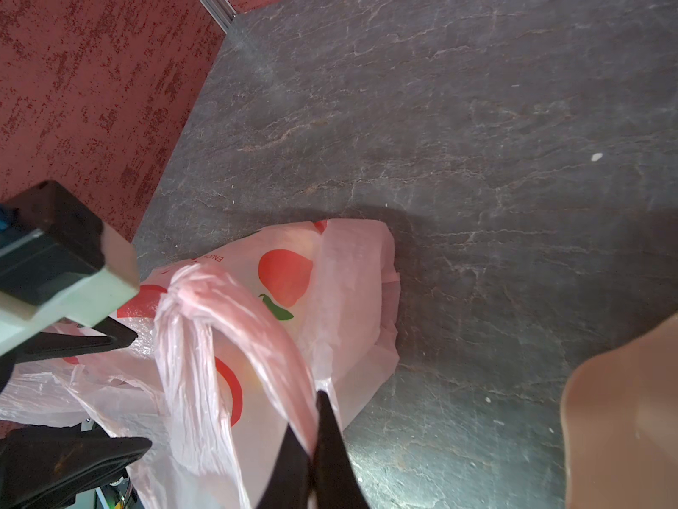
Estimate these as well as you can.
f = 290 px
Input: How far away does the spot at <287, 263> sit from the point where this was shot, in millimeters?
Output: About 264 millimeters.
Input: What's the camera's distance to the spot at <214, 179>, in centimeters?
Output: About 47.6 centimeters.
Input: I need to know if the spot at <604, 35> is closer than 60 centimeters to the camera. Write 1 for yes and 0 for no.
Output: 1
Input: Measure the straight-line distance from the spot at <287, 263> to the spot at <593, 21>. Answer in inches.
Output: About 13.7 inches.
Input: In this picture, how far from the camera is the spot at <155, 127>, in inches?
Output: About 22.8 inches.
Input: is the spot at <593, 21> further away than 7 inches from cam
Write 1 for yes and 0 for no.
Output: 1
